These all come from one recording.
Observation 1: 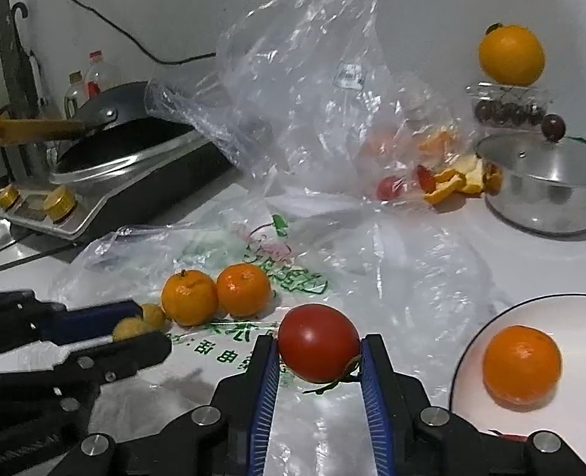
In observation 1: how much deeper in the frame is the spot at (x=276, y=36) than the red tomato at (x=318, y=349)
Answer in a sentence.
Measured from the camera, the spot at (x=276, y=36) sits behind the red tomato at (x=318, y=349) by 9.4 in.
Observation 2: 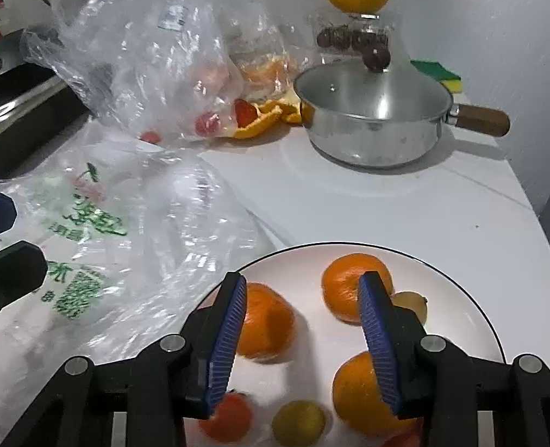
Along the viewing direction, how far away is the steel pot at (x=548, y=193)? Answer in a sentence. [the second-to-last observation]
The distance from the camera to the steel pot at (x=548, y=193) is 11.1 in.
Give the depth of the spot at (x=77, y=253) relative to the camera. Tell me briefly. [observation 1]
The spot at (x=77, y=253) sits 16.8 in from the camera.
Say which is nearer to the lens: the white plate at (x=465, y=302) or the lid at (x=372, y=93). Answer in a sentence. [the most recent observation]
The nearer to the camera, of the white plate at (x=465, y=302) and the lid at (x=372, y=93), is the white plate.
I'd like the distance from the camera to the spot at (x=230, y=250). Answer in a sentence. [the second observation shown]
In camera coordinates, the spot at (x=230, y=250) has a depth of 7.9 in.
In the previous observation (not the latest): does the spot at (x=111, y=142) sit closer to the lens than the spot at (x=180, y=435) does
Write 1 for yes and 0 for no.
0
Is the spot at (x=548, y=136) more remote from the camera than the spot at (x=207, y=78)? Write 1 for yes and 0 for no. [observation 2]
1
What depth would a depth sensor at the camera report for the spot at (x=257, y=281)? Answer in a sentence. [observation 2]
The spot at (x=257, y=281) lies at roughly 7.8 in from the camera.
